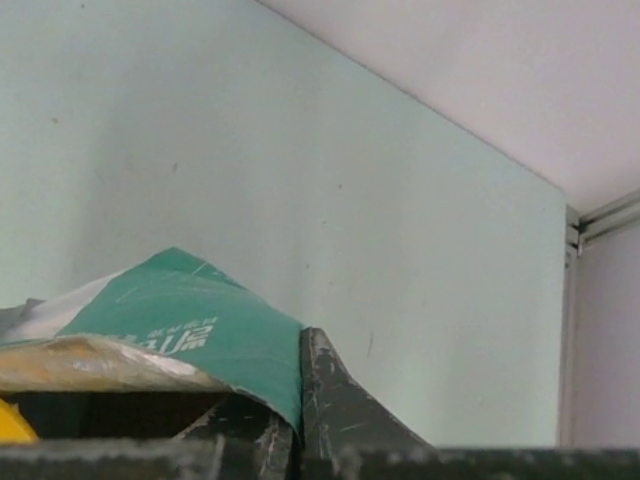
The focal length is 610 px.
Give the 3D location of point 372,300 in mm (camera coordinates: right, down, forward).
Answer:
(51, 60, 593)

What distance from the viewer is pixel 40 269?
0.450 m

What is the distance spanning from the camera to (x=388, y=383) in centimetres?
56.8

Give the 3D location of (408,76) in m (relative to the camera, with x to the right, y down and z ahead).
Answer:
(0.102, -0.187, 0.710)

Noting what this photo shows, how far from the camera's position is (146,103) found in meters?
0.549

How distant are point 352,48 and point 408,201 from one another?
0.611 ft

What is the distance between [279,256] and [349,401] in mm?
466

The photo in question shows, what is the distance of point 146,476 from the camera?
3.3 cm

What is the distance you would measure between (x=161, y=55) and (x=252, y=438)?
0.553 m

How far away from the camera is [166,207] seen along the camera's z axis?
20.46 inches

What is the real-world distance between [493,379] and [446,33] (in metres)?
0.368

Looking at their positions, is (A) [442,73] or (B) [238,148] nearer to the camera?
(B) [238,148]

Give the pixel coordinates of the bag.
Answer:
(187, 317)

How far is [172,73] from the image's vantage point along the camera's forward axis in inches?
22.59

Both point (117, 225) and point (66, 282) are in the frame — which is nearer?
point (66, 282)

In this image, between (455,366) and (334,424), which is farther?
(455,366)

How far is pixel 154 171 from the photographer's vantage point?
0.528 meters

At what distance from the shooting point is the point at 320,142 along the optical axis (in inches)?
24.92
